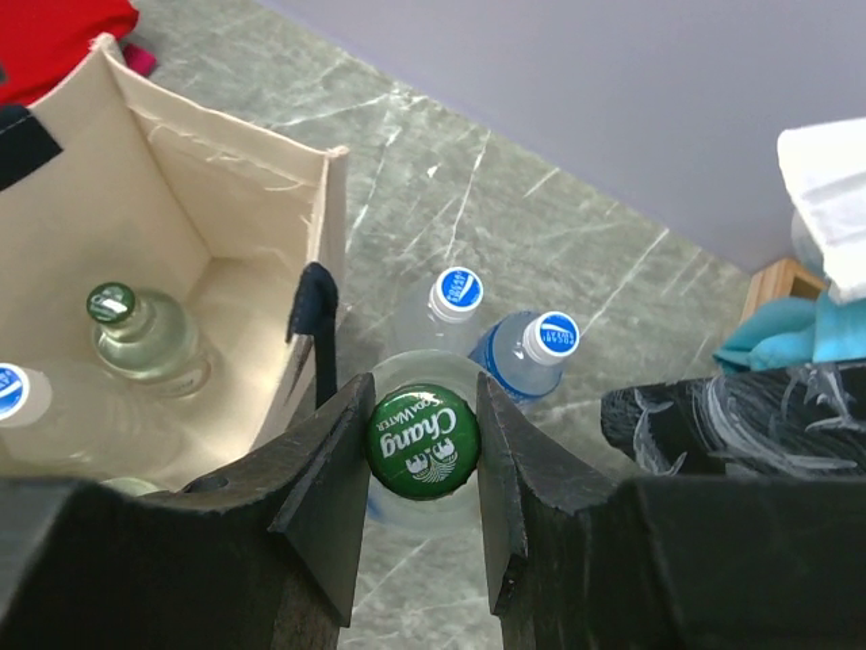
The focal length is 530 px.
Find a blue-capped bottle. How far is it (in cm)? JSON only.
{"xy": [524, 351], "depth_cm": 35.5}
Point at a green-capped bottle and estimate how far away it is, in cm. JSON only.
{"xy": [149, 339], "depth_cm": 35.3}
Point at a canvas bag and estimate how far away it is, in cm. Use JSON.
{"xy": [164, 192], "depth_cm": 37.7}
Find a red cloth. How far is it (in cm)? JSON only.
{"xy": [46, 34], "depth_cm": 49.1}
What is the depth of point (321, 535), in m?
0.045
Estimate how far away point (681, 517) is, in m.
0.033
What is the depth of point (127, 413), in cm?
34.5
